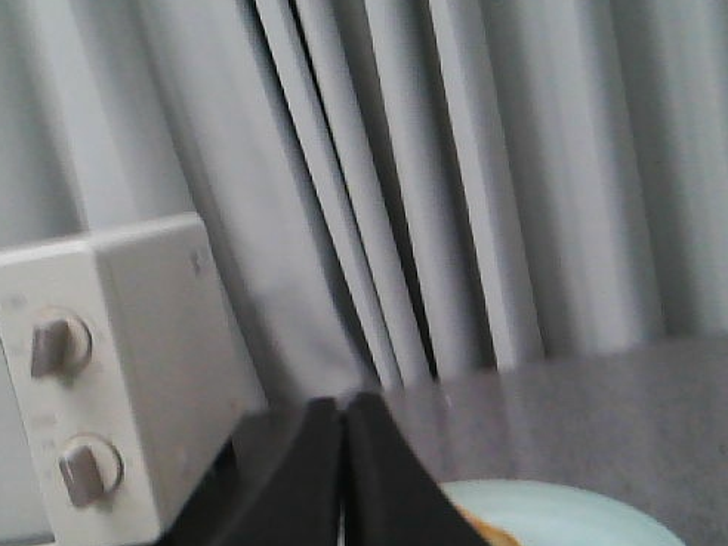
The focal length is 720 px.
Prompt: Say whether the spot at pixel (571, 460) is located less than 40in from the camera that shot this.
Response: yes

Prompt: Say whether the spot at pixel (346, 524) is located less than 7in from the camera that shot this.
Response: yes

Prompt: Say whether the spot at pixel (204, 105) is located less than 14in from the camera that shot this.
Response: no

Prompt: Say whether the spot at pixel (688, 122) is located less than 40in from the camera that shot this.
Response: yes

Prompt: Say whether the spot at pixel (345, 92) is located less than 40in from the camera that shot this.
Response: yes

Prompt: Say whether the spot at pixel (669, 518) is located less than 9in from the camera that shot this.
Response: no

